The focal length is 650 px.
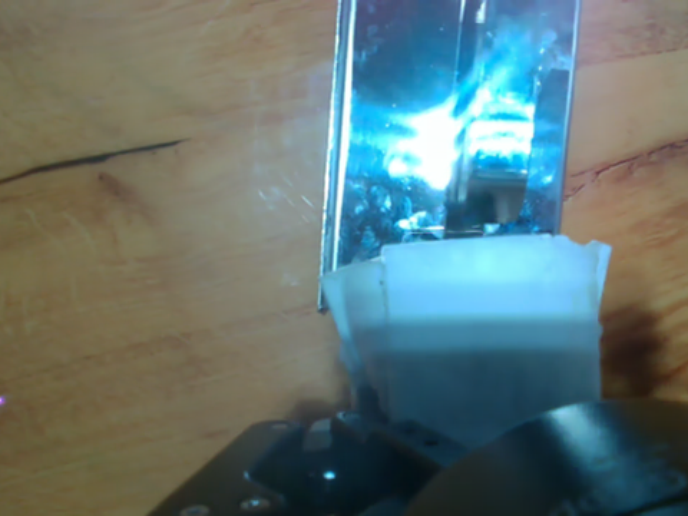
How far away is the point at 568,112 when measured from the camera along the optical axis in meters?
0.275

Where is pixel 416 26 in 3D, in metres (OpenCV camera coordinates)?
(0.031, -0.098, 0.274)

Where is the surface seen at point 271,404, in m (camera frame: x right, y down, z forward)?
(-0.032, 0.064, 0.285)

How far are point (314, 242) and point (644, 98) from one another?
0.155 m

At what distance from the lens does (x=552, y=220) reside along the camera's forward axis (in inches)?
10.82

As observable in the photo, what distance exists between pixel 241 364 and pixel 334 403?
0.044m

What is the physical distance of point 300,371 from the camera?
284mm

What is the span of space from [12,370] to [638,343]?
0.273m

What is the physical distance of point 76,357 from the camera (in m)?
0.287

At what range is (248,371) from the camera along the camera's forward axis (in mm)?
285

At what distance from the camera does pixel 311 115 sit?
0.280m

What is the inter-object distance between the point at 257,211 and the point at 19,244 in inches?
4.06

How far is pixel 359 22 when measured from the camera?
0.276 m

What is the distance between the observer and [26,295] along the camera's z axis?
0.939ft

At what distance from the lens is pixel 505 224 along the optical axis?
0.903 feet

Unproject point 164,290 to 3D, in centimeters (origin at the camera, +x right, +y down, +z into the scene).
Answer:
(-7.8, 1.4, 28.5)

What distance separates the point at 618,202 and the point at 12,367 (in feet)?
0.894

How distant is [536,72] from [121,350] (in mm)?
215
